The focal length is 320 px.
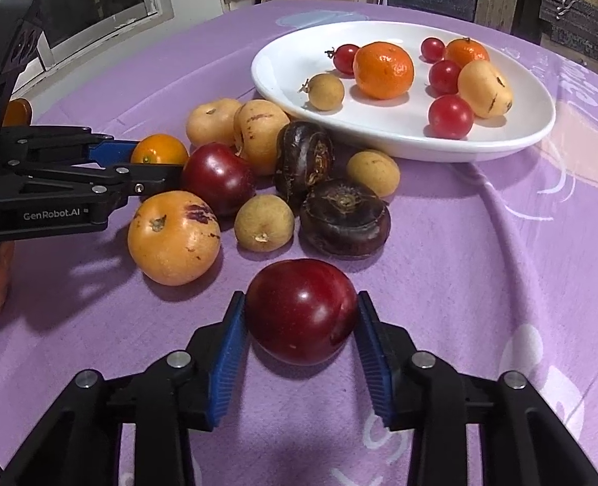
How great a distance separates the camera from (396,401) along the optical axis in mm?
69

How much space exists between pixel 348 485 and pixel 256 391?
5.4 centimetres

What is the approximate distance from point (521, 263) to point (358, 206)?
86mm

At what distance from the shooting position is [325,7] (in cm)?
51.4

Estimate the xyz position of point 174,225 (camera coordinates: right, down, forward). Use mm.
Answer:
(-54, -7, 129)

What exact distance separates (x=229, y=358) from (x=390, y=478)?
77 mm

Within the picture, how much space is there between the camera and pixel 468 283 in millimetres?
136

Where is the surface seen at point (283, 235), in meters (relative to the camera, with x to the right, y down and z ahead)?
(-0.007, -0.003, 0.147)

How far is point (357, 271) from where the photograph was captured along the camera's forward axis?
0.15 metres

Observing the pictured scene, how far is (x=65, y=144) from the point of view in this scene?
154mm

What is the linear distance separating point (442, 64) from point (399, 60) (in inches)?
1.91

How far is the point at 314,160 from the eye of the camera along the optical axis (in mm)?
152

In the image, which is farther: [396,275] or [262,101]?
[262,101]

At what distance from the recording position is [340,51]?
9.44 inches

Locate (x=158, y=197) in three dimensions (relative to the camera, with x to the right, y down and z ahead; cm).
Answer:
(-6.6, -2.0, 13.6)

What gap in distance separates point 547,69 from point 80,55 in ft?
4.81

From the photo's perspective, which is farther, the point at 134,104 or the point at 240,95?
the point at 134,104

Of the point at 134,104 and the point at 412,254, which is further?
the point at 134,104

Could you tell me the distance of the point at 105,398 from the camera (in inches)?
2.52

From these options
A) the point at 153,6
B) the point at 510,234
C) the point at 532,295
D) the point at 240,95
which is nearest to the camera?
the point at 532,295

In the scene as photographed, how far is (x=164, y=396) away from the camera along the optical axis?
65 millimetres

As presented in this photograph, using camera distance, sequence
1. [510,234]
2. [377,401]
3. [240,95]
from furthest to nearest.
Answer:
[240,95]
[510,234]
[377,401]

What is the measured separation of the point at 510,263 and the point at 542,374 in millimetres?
58
